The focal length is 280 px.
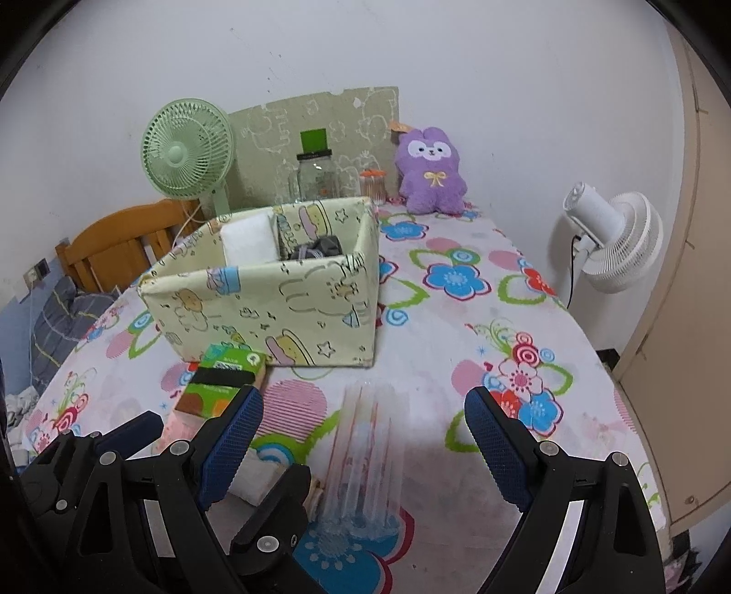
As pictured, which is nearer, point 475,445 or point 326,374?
point 475,445

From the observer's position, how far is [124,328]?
0.992 feet

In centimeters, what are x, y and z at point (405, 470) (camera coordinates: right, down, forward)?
(2.6, 9.6, 15.2)

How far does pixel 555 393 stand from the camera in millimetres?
177

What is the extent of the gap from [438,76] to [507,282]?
1.693 feet

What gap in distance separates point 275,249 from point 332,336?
13.8cm

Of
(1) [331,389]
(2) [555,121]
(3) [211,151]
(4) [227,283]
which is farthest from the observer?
(2) [555,121]

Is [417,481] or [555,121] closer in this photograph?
[417,481]

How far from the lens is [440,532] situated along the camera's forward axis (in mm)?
116

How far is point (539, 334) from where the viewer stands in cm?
23.0

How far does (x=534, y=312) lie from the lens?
0.257 metres

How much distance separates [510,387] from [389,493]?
121 millimetres

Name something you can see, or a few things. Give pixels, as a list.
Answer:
- clear ribbed wrapper (365, 457)

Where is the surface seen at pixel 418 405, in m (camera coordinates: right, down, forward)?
(0.039, 0.066, 0.190)

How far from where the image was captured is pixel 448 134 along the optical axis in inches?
21.17

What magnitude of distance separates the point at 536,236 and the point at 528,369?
63.8 cm

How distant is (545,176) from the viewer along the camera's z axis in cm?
55.9

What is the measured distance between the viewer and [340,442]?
0.164 meters
